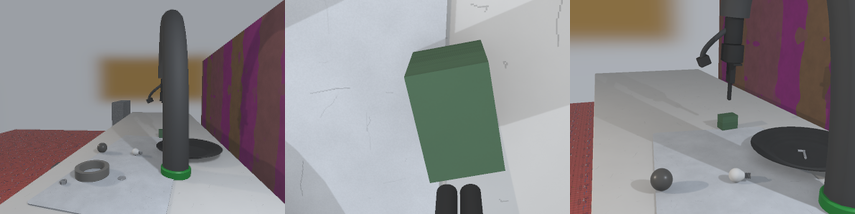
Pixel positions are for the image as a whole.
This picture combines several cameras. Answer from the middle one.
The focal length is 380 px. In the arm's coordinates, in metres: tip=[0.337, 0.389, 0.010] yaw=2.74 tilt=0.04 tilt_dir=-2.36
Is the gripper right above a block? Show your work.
Block: at (454, 111)
Going straight down, the gripper lands at: (456, 131)
Offset right in the image ≈ 0.000 m
Offset up in the image ≈ 0.009 m
Image right, in the arm's axes = (cos(yaw), sin(yaw)) = (cos(2.74), sin(2.74)) = (-0.920, 0.391)
Image up, in the arm's axes = (-sin(yaw), cos(yaw)) = (-0.391, -0.920)
Move = offset right × image right + offset up × image up = 0.000 × (-0.920, 0.391) + 0.009 × (-0.391, -0.920) = (-0.004, -0.008) m
New position = tip + move = (0.337, 0.389) + (-0.004, -0.008) = (0.333, 0.381) m
Distance to move = √((-0.004)² + (-0.008)²) = 0.009 m
Lined up (within 0.02 m)? 0.009 < 0.02, so yes
